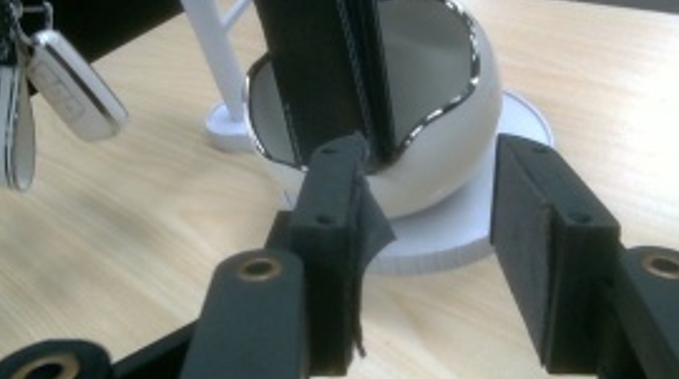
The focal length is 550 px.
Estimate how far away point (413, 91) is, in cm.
30.9
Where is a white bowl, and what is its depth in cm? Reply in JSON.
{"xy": [436, 46], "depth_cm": 31.2}
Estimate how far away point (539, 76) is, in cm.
40.5
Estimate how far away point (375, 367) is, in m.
0.243
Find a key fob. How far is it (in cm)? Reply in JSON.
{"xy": [71, 86], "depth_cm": 29.7}
